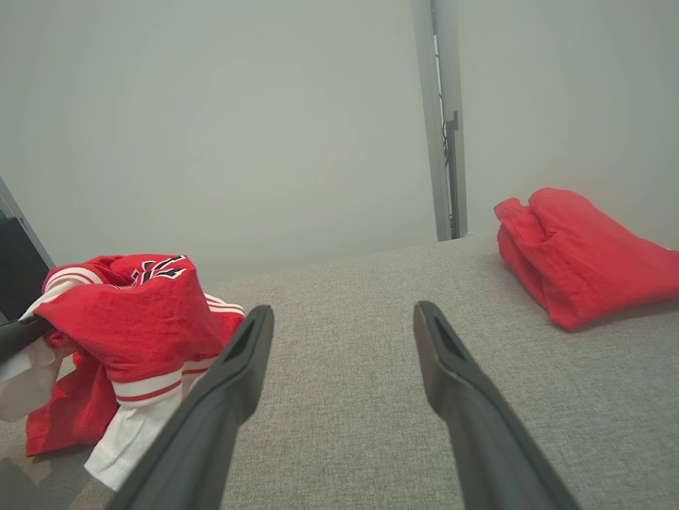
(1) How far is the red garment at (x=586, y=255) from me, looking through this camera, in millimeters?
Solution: It's 274 millimeters away.
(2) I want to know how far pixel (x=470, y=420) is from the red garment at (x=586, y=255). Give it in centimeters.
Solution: Around 27.0 centimeters, point to point.
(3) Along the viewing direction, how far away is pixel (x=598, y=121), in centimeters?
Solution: Depth: 67.8 centimeters.
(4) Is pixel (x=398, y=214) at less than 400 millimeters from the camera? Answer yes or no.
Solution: No.
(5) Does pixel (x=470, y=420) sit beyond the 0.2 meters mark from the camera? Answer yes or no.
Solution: No.
